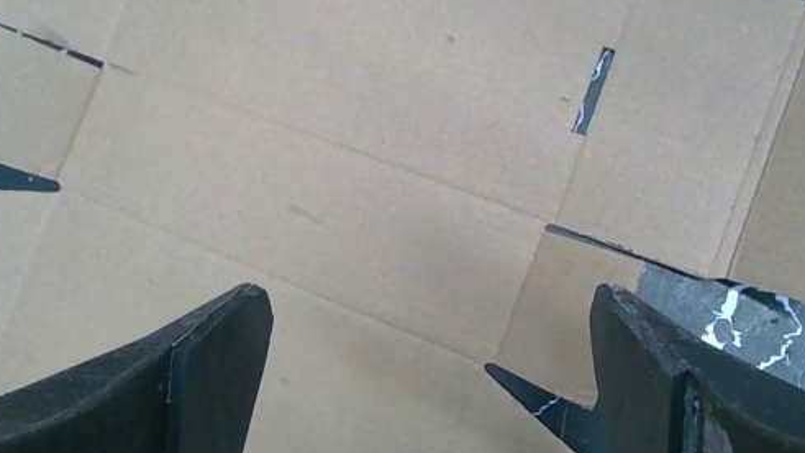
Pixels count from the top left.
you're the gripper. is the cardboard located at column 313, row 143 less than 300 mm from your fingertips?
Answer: yes
